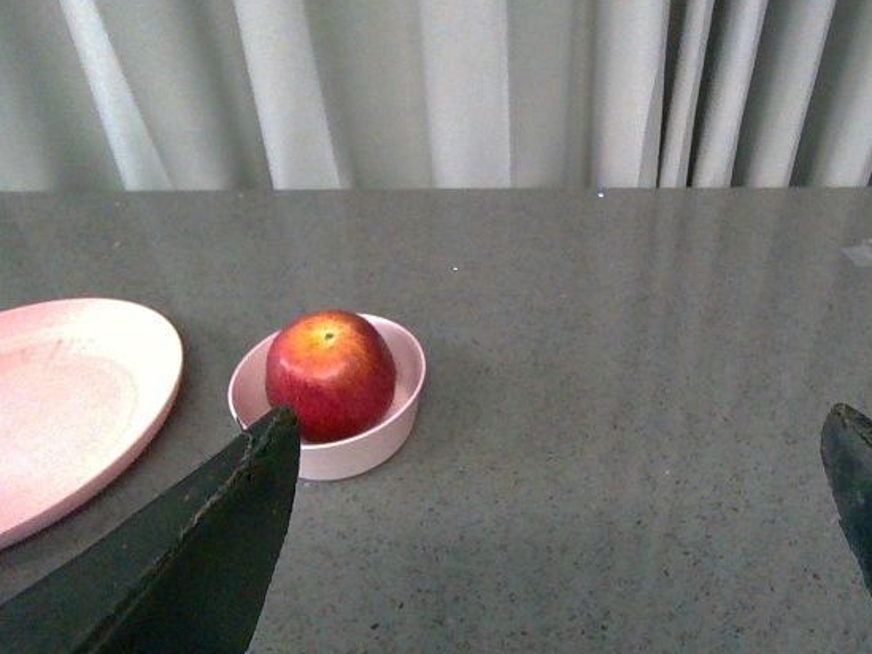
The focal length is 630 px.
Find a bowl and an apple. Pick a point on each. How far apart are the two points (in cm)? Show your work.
Bowl: pixel (340, 459), depth ≈ 35.3 cm
Apple: pixel (329, 367), depth ≈ 35.6 cm
Difference across the image ≈ 5.2 cm
Depth difference = 35.6 − 35.3 = 0.3 cm
Straight-line distance = √(difference across the image² + depth difference²) = √(5.2² + 0.3²) = 5.2 cm
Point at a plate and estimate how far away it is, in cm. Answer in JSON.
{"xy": [89, 367], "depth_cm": 45.2}
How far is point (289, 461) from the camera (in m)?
0.096
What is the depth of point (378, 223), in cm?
64.8
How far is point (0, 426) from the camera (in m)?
0.404
